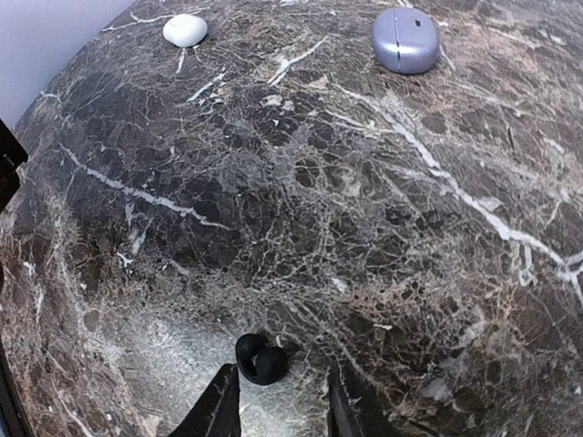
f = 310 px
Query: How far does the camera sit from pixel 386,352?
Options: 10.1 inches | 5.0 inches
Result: 5.0 inches
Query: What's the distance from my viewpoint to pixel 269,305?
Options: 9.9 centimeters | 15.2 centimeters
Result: 15.2 centimeters
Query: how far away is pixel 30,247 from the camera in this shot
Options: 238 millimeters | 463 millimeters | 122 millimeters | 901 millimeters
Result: 238 millimeters
